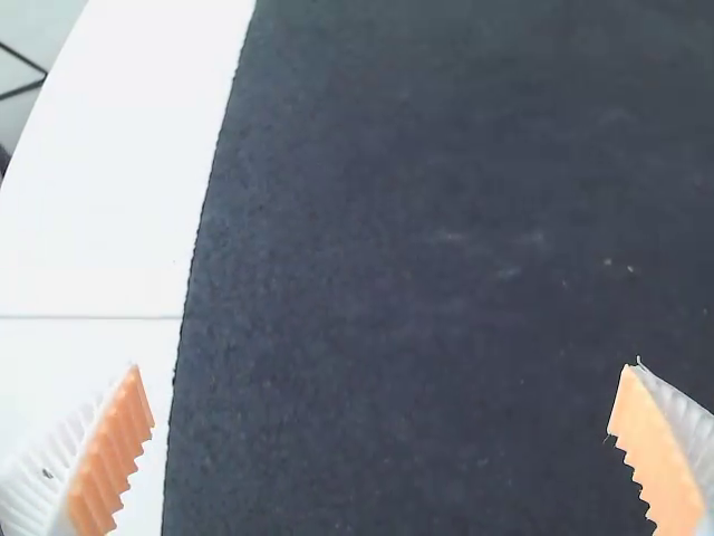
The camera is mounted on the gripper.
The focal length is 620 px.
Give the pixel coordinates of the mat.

(446, 222)

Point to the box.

No box in view, so I can't say.

